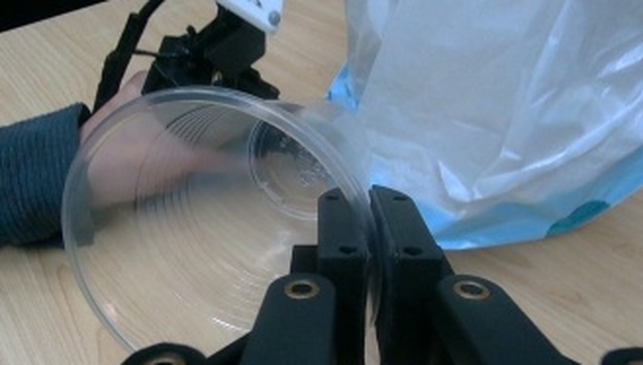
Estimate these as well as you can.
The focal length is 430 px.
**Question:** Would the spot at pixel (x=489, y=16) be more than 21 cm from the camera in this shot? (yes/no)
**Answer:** no

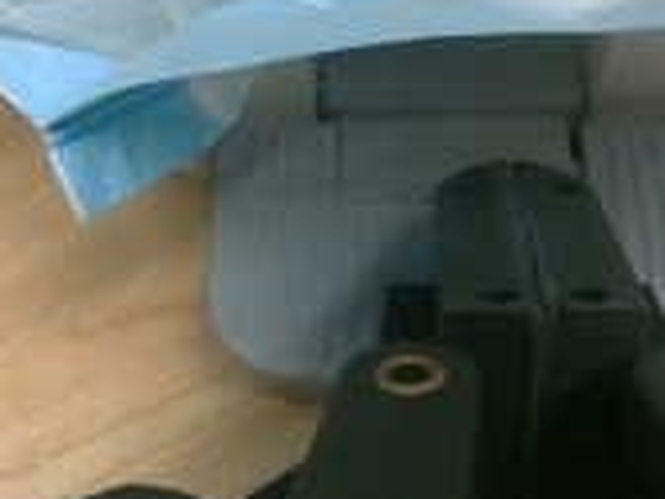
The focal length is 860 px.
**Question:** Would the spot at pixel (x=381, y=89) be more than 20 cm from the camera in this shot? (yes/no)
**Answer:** no

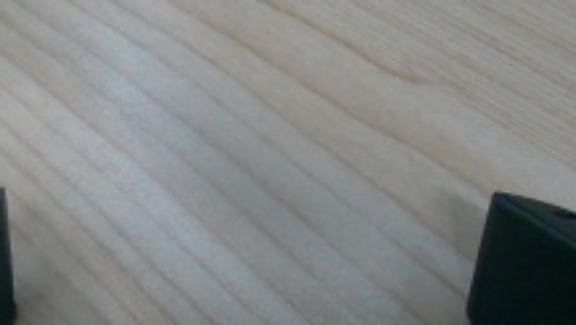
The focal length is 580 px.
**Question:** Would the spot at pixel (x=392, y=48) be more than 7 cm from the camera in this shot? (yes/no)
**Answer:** yes

